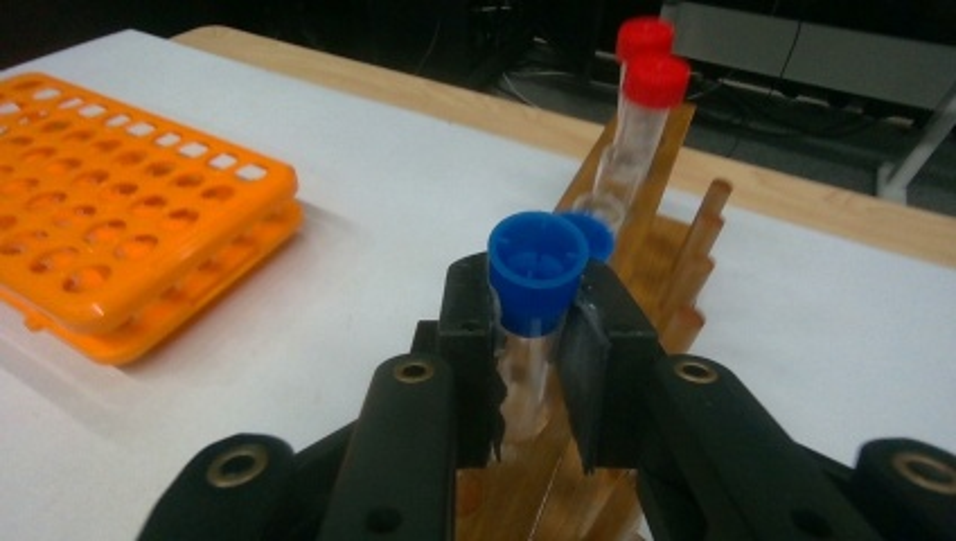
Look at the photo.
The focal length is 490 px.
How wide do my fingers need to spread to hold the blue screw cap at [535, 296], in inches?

Just about 0.5 in.

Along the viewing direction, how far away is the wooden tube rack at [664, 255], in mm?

Looks like 268 mm.

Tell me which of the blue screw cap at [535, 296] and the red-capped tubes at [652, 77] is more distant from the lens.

The red-capped tubes is deeper.

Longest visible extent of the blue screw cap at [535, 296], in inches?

It's about 0.7 in long.

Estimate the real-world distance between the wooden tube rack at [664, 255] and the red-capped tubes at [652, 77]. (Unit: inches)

About 5.1 in, straight-line.

